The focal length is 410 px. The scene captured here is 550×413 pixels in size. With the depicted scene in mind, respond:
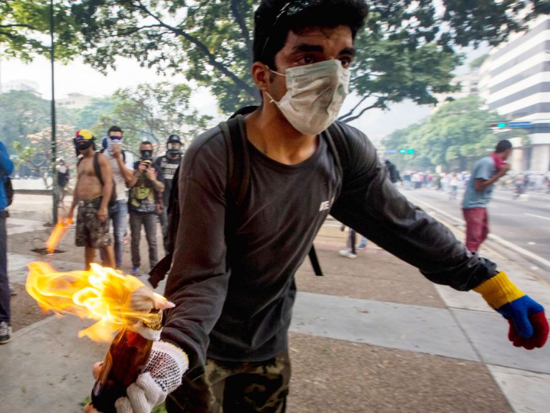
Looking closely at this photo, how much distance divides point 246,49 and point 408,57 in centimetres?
604

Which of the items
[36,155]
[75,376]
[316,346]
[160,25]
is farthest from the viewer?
[36,155]

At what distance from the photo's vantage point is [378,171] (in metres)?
1.77

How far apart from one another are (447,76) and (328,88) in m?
16.7

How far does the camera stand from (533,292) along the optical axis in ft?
20.2

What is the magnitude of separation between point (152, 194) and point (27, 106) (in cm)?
6224

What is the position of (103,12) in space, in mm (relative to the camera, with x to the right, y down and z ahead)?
(-5733, -6487, 13242)

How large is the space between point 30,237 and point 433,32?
43.7 ft

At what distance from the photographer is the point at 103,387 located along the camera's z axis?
2.93 ft

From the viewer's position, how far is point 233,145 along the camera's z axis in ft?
4.52

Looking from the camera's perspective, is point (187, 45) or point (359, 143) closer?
point (359, 143)

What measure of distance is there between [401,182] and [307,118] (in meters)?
9.12

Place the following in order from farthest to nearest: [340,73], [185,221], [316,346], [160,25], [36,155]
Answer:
[36,155]
[160,25]
[316,346]
[340,73]
[185,221]

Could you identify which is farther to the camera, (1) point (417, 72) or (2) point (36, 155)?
(2) point (36, 155)

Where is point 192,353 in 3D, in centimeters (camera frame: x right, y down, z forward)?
(-22, 39, 105)

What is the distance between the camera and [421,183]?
182 feet

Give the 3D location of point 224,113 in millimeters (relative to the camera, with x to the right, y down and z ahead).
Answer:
(-2304, -4214, 18367)

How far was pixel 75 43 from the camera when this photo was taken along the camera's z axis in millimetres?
13432

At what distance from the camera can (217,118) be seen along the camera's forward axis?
18.6m

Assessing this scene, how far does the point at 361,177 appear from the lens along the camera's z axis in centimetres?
173

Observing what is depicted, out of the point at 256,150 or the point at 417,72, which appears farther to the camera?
the point at 417,72

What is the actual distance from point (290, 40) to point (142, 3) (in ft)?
46.9

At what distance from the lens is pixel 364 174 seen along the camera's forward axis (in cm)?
173
